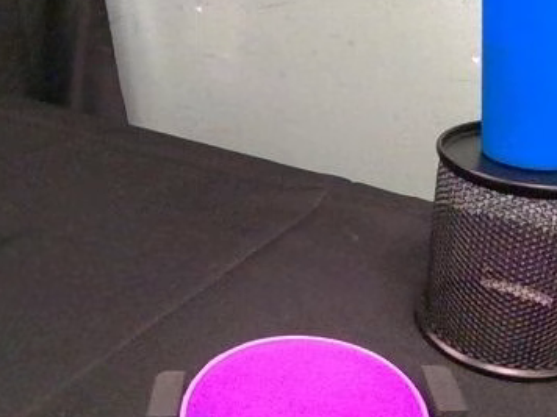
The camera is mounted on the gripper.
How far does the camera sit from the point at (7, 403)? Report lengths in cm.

roughly 27 cm

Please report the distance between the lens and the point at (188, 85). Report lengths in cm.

roughly 96 cm

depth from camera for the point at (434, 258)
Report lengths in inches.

roughly 12 in

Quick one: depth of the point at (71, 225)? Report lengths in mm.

roughly 425 mm

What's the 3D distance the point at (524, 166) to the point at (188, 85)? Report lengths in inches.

roughly 30 in

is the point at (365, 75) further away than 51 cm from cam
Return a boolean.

true

